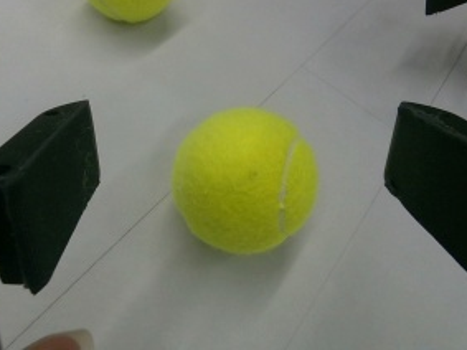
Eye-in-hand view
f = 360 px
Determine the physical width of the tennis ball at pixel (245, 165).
Probably around 2.4 inches.
